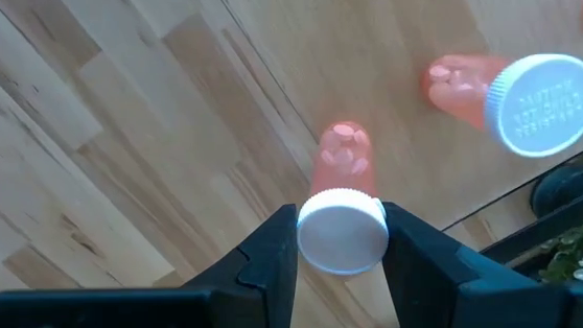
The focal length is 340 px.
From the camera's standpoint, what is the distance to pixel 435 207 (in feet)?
0.532

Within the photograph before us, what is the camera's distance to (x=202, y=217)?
1.072 feet

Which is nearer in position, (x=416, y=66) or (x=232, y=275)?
(x=232, y=275)

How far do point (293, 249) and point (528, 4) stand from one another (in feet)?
0.435

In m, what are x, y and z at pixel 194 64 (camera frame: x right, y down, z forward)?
(-0.078, -0.081, 0.277)

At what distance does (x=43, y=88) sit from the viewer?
283mm

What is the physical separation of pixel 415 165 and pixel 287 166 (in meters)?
0.167

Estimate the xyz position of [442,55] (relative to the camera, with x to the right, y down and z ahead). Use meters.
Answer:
(0.062, -0.045, 0.135)

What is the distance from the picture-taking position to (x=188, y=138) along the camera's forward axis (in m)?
0.299

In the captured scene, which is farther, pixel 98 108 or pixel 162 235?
pixel 162 235

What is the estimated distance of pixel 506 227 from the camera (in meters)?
0.337

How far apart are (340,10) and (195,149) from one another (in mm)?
206

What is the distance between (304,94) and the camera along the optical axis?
5.58 inches

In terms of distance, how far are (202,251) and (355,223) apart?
0.280 meters

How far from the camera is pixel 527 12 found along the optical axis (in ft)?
0.420

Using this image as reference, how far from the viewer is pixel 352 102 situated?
14.3 cm

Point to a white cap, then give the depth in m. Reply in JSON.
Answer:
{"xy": [543, 104], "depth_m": 0.080}

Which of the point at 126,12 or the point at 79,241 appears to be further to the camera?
the point at 79,241

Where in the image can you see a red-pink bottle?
[344, 184]
